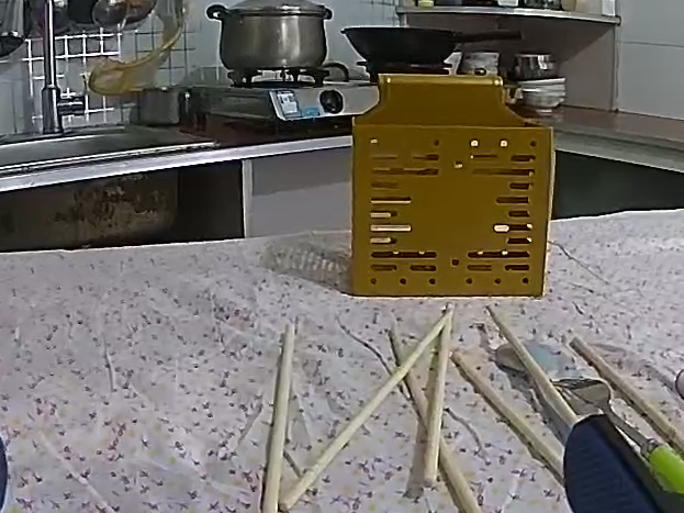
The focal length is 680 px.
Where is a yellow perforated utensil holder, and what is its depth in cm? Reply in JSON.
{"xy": [455, 174], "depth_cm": 48.7}
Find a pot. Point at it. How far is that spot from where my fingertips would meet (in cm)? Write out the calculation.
Where the fingertips would meet: at (278, 414), depth: about 13.1 cm
Pot: at (271, 30), depth: about 143.7 cm
Ahead = object depth - fingertip depth = 143.7 - 13.1 = 130.6 cm
Right of the fingertips: about -1.8 cm
Down from the fingertips: about -48.5 cm
Distance = sqrt(ahead^2 + right^2 + down^2) = sqrt(130.6^2 + (-1.8)^2 + (-48.5)^2) = 139.3 cm
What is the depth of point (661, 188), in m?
1.46
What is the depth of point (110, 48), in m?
1.61
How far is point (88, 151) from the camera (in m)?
1.41
